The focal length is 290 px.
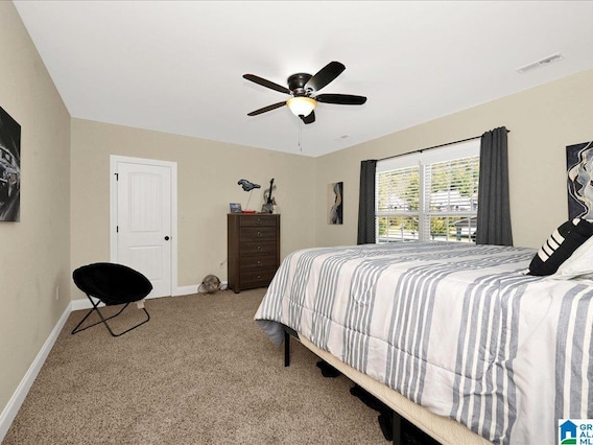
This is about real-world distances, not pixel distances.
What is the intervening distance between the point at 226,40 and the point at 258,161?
9.98 feet

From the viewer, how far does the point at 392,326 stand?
52.5 inches

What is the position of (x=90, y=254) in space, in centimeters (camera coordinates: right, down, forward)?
(-276, 42, 378)

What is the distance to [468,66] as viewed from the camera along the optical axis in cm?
257

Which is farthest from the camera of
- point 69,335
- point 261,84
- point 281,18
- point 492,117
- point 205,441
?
point 492,117

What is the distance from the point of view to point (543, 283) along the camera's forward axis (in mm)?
1062

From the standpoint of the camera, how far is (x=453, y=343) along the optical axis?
1095 mm

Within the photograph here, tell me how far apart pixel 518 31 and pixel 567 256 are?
1.81 meters

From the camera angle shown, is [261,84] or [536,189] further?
[536,189]

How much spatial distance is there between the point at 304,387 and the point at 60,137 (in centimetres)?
351

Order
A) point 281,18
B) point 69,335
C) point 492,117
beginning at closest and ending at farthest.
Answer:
point 281,18 → point 69,335 → point 492,117

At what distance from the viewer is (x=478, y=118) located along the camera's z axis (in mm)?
3409

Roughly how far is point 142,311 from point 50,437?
219 cm

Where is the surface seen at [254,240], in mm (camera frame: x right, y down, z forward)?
(-697, 295, 4679)

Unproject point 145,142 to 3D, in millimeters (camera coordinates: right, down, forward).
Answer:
(-2215, -1173, 4163)

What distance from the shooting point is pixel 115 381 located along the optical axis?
6.54ft

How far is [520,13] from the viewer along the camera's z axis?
193 cm

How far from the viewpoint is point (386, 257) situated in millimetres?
1843

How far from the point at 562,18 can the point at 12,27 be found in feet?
11.7

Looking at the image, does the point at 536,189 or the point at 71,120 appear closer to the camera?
the point at 536,189

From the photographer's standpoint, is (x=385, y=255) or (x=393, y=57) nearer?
(x=385, y=255)

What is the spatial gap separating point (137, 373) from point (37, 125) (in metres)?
2.08

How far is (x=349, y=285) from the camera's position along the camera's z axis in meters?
1.63
